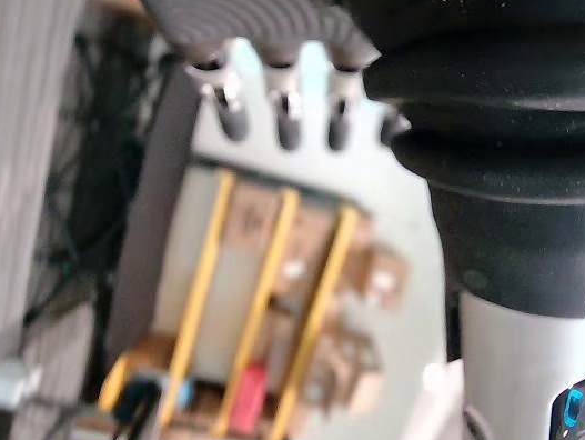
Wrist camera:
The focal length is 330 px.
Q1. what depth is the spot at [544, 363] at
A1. ~76 millimetres

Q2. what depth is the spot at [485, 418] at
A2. ~92 millimetres

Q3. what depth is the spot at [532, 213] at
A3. ~62 millimetres

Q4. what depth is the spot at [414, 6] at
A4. ~54 millimetres

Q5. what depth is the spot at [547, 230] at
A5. ~64 millimetres

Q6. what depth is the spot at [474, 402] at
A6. ~94 millimetres

